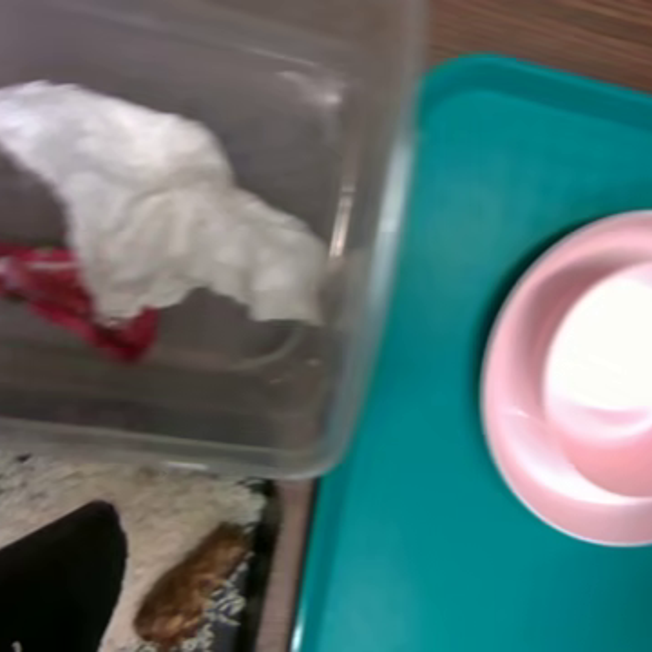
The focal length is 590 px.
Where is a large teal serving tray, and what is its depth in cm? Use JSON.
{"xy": [442, 573], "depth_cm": 34.1}
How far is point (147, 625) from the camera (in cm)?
29.8
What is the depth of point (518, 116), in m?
0.312
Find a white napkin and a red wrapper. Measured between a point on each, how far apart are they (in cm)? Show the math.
White napkin: pixel (172, 234), depth ≈ 26.2 cm
Red wrapper: pixel (28, 272), depth ≈ 25.0 cm
Gap across the image ≈ 6.1 cm
Depth gap = 26.2 - 25.0 = 1.2 cm
Straight-line distance = √(gap across the image² + depth gap²) = √(6.1² + 1.2²) = 6.2 cm
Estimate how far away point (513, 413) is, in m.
0.325
